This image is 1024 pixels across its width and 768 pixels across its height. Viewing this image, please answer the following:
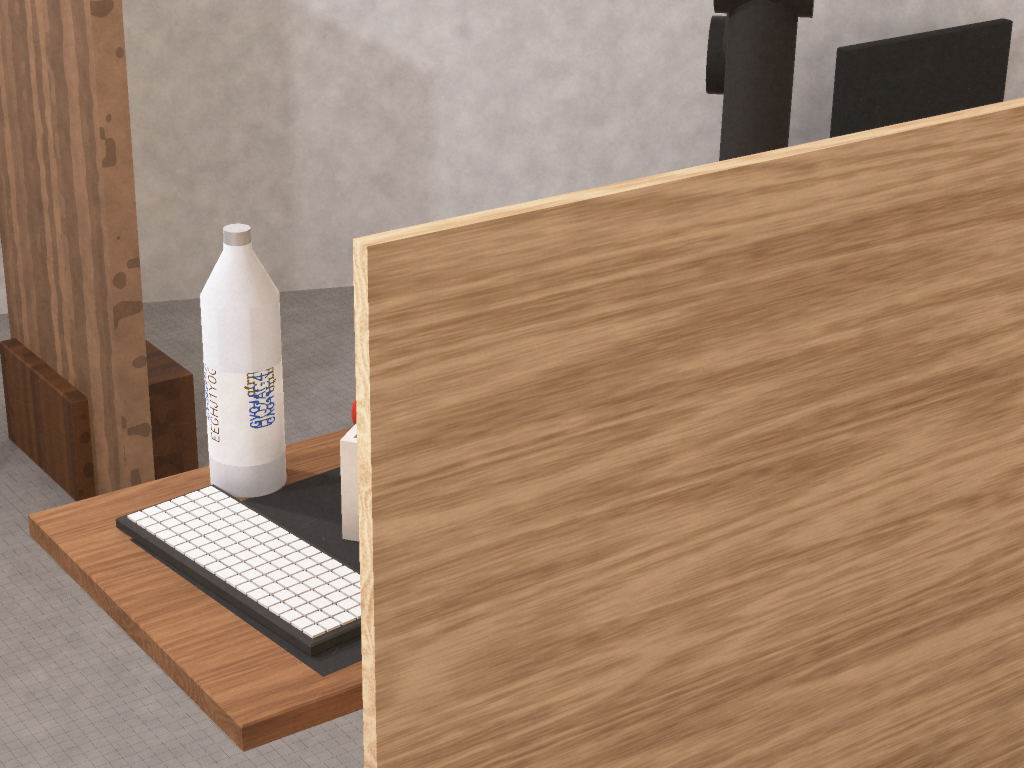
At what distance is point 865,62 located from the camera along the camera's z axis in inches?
195.84

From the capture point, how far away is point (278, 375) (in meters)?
2.179

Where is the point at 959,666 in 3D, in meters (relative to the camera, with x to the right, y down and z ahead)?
(0.458, 0.289, 1.971)

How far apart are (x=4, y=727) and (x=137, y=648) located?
315 millimetres

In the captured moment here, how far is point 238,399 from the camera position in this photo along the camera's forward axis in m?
2.159

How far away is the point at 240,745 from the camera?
179.7 centimetres

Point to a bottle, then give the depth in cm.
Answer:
[243, 371], 214.6 cm

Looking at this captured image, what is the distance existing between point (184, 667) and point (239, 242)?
0.494 metres

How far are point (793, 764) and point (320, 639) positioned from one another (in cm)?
47.7

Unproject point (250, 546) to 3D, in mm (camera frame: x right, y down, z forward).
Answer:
(-281, 174, 2067)

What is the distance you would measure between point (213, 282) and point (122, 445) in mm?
1783

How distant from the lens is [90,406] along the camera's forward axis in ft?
12.920

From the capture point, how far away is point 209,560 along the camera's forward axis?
2037mm

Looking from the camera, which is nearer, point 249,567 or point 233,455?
point 249,567

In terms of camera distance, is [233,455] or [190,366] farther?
[190,366]

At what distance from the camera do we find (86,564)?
6.763ft

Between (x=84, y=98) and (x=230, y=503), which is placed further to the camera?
(x=84, y=98)

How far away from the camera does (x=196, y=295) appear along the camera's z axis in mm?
5118
